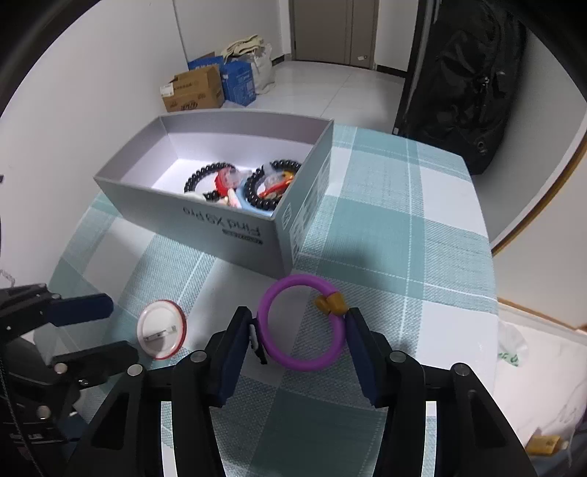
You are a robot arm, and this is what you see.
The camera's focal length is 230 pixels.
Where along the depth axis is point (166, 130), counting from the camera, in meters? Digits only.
0.182

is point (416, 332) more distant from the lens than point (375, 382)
Yes

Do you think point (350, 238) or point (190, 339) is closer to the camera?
point (190, 339)

